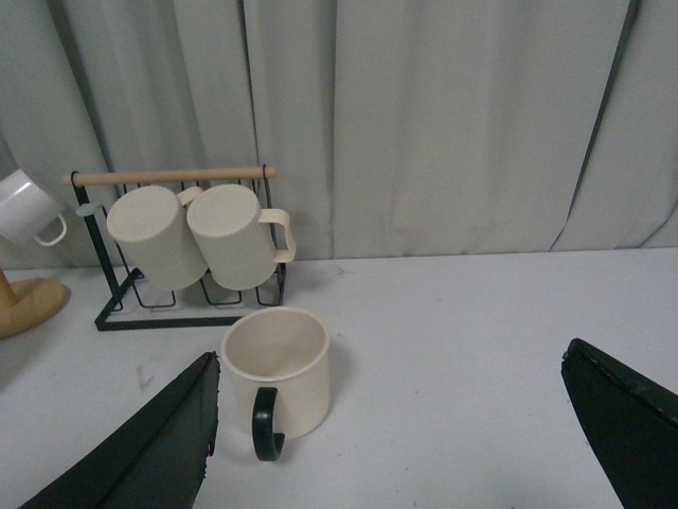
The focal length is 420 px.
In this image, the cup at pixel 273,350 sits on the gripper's left.
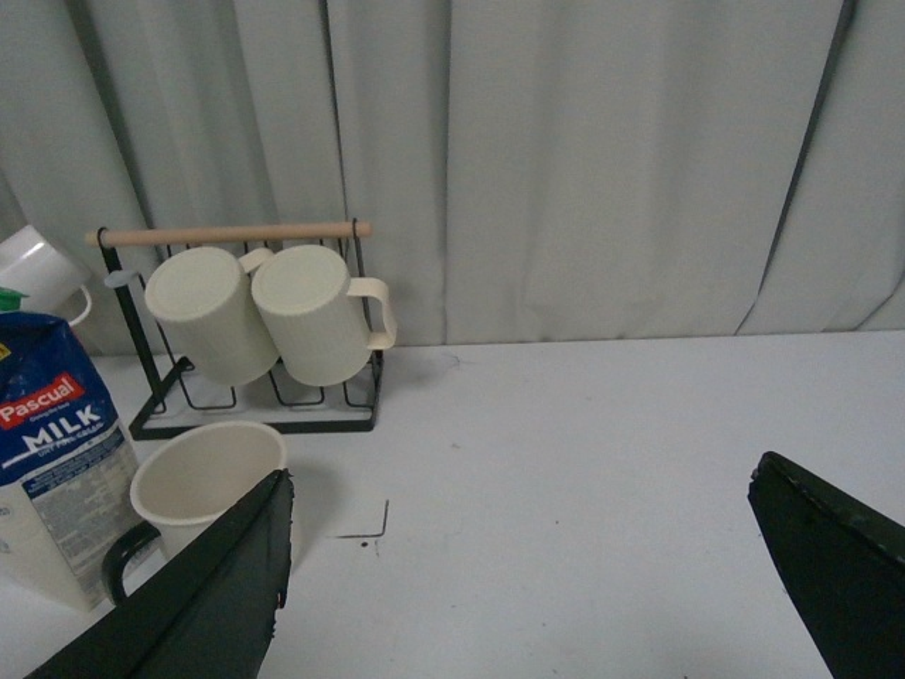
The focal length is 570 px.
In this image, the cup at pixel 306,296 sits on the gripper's left.
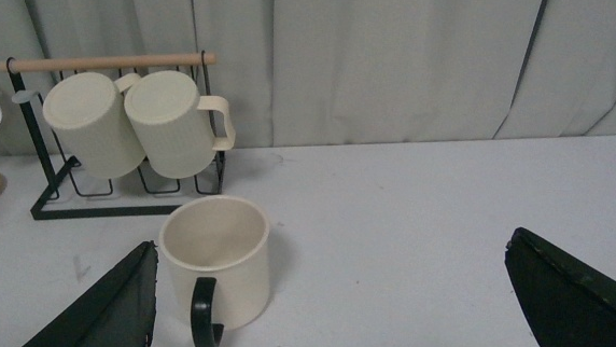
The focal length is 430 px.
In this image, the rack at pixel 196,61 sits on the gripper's left.
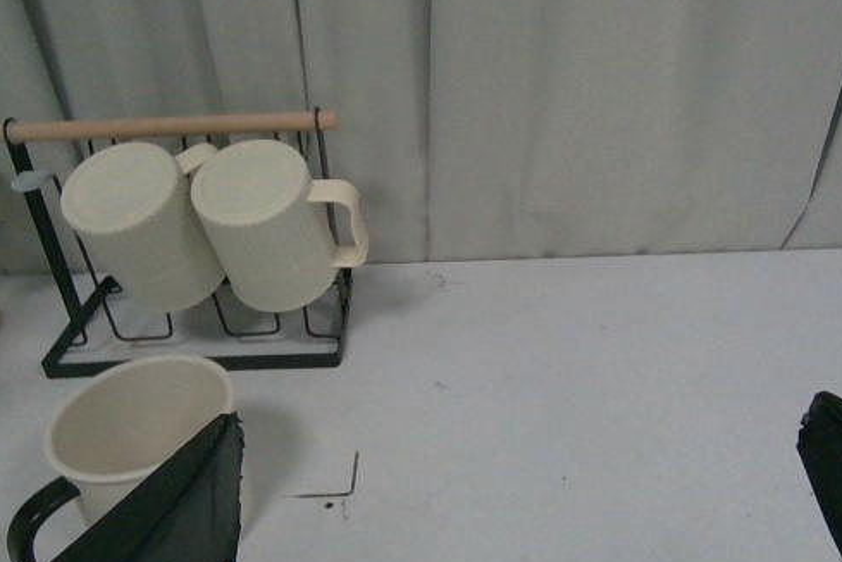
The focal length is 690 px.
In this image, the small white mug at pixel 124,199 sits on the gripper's left.
